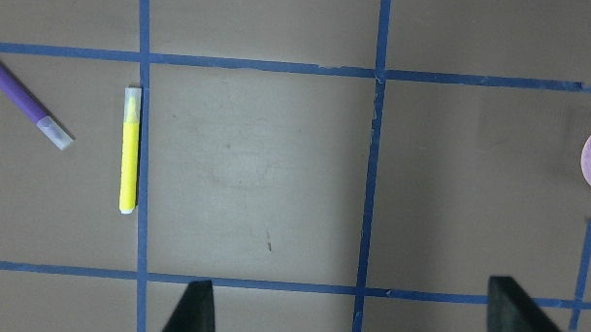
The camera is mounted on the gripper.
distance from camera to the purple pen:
45.8 cm
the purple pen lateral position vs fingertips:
32.2 cm left
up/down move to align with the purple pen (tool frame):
6.4 cm up
